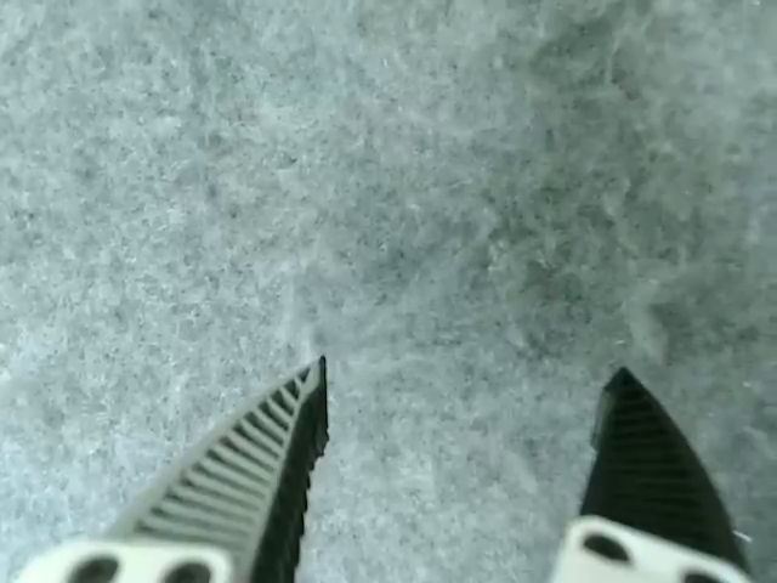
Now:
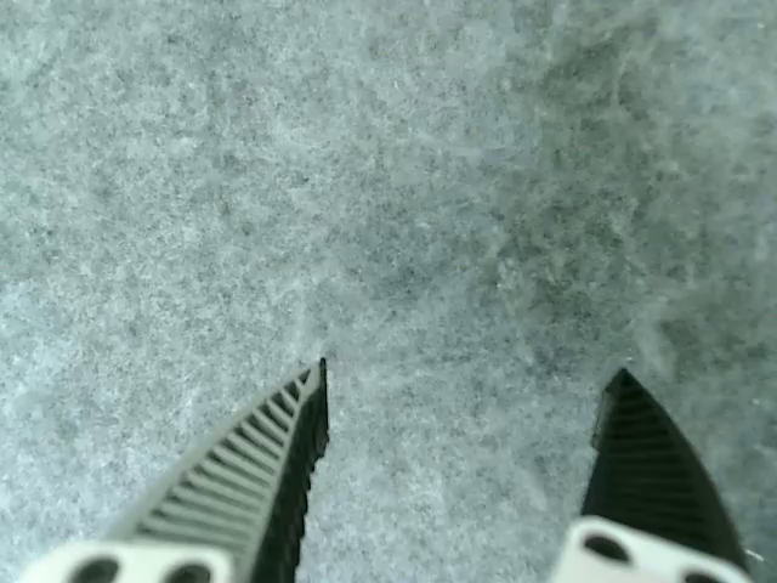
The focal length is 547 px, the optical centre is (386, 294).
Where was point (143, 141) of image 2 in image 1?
[126, 120]
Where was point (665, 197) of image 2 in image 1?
[658, 178]
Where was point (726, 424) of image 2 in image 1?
[716, 406]
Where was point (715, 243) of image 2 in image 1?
[708, 225]
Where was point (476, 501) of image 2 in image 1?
[466, 484]
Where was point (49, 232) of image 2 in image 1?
[30, 215]
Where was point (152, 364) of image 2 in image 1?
[139, 350]
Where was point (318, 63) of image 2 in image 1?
[305, 40]
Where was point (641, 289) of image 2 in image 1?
[633, 272]
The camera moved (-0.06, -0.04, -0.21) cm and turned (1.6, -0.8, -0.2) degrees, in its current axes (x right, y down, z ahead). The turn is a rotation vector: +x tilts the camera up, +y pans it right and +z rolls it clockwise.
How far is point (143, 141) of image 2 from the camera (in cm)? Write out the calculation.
In image 1: (126, 120)
Lens distortion: small
With the camera's turn undone = (126, 120) rotated by (-1.6, 0.8, 0.2) degrees = (138, 137)
Disparity in x = 138 - 143 = -5 px, too small to triangulate
Depth ~ 16.1 cm
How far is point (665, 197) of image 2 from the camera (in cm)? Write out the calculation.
In image 1: (658, 178)
Lens distortion: small
With the camera's turn undone = (658, 178) rotated by (-1.6, 0.8, 0.2) degrees = (666, 194)
Disparity in y = 194 - 197 = -3 px, too small to triangulate
Depth ~ 14.0 cm
